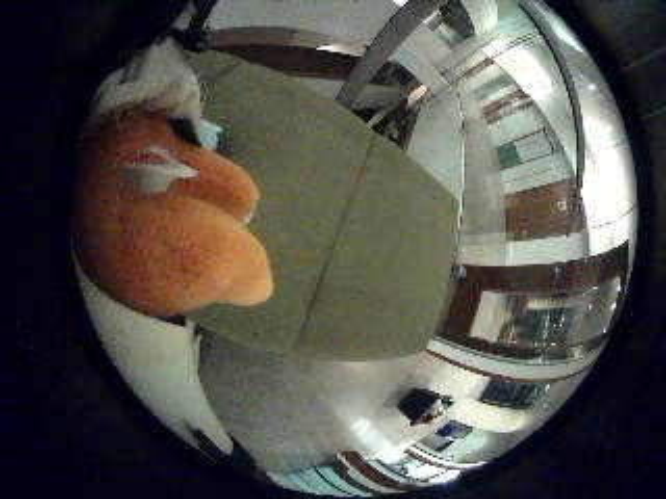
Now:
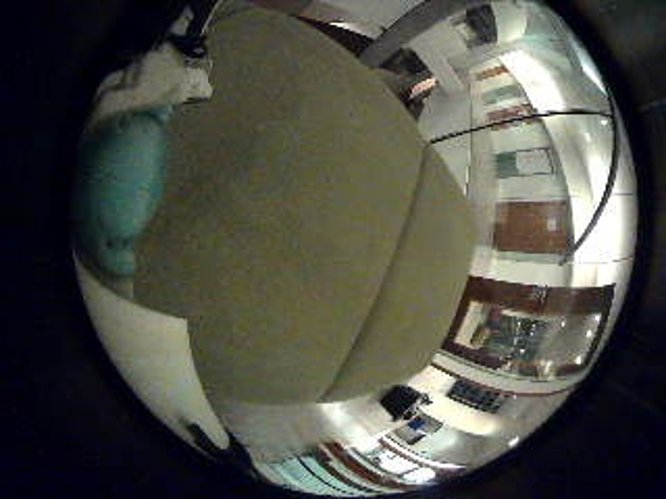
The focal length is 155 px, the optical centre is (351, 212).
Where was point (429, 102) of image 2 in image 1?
[423, 110]
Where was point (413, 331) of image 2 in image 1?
[385, 289]
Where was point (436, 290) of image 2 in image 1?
[405, 251]
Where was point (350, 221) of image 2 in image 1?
[308, 183]
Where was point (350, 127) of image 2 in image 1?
[307, 132]
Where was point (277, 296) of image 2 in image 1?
[261, 223]
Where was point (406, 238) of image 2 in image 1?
[358, 198]
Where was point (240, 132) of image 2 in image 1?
[246, 140]
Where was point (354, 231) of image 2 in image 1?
[311, 189]
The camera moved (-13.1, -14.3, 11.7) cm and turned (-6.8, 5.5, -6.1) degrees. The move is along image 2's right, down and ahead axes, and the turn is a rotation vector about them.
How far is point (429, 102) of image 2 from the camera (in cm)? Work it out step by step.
Match in image 1: (423, 110)
Lens distortion: too large to triangulate
Estimated depth ≈ 369.9 cm
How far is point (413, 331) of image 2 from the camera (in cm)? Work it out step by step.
Match in image 1: (385, 289)
Lens distortion: too large to triangulate
Estimated depth ≈ 33.9 cm
